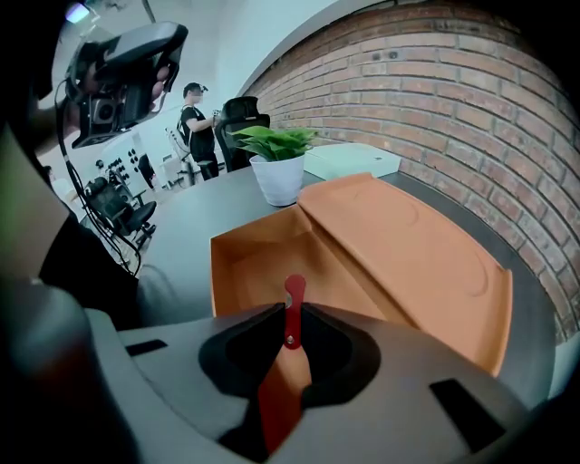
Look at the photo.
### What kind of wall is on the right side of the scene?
A brick wall.

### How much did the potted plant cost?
Can't tell from the photo.

### Tell me the distance between the camera and the lid near x=409, y=264. I need it in centimetres. Digits only.
8.9

### How far is point x=369, y=314 from where the picture was taken, in centimetres? Digits only.
12.1

### Tell me the distance between the camera and point x=230, y=246. I need it in centimetres. Digits only.
17.0

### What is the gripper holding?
It is holding a small, narrow red object with a rounded end between its black fingers.

